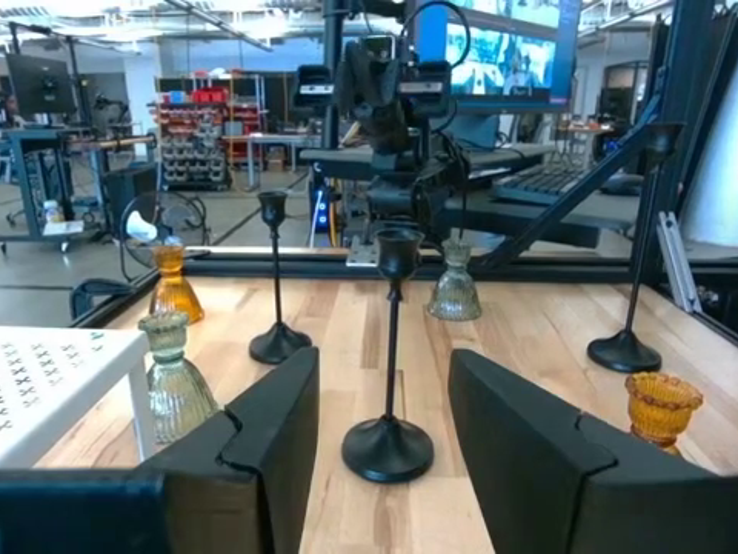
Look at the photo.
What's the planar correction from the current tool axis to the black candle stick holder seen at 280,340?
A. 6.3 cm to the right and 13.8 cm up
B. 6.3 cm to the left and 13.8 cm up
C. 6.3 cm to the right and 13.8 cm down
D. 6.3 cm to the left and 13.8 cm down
D.
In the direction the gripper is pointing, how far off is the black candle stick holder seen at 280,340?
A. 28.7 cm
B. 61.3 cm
A.
